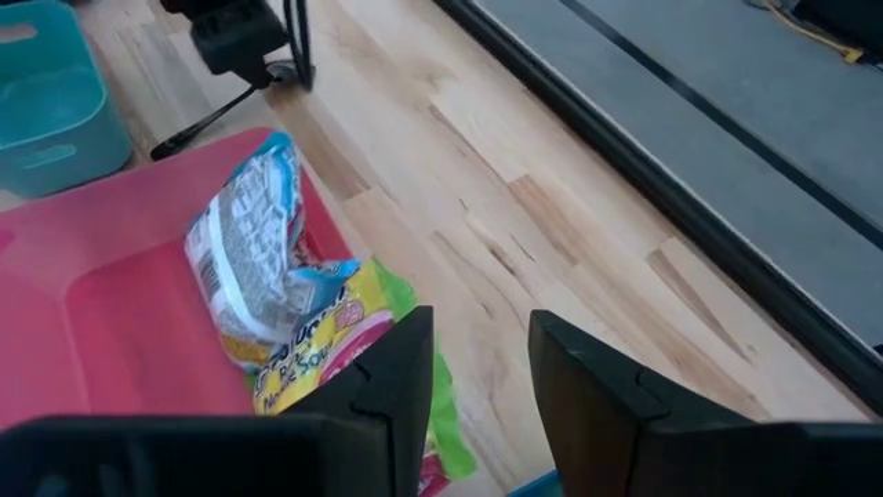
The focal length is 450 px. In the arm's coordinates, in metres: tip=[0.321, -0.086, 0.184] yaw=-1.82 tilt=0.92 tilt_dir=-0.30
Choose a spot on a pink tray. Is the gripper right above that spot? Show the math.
Pink tray: pixel (112, 351)
Spot straight below the gripper: (450, 409)
Error right in the image ≈ -0.211 m
Error up in the image ≈ 0.054 m
Image right, in the arm's axes = (cos(yaw), sin(yaw)) = (cos(-1.82), sin(-1.82)) = (-0.247, -0.969)
Image up, in the arm's axes = (-sin(yaw), cos(yaw)) = (0.969, -0.247)
Move = error right × image right + error up × image up = -0.211 × (-0.247, -0.969) + 0.054 × (0.969, -0.247) = (0.104, 0.191) m
New position = tip + move = (0.321, -0.086) + (0.104, 0.191) = (0.425, 0.105) m
Distance to move = √(0.104² + 0.191²) = 0.217 m
Lined up (within 0.02 m)? 0.217 ≥ 0.02, so no
